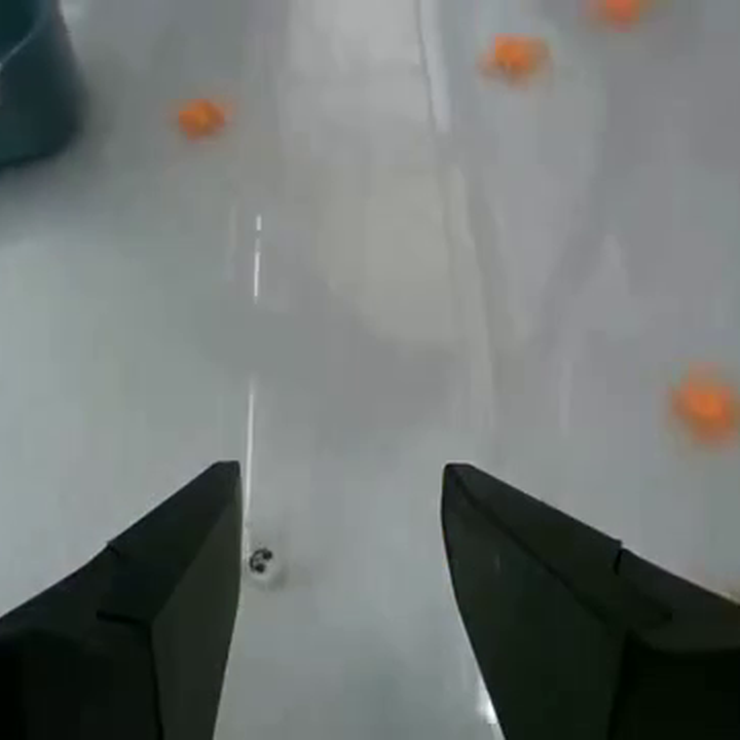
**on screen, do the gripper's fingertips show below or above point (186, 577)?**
above

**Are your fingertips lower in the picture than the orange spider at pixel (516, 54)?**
yes

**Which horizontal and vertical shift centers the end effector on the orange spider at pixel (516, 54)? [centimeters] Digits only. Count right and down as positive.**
9.8, -9.1

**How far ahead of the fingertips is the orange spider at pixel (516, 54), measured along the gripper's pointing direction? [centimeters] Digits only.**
24.6

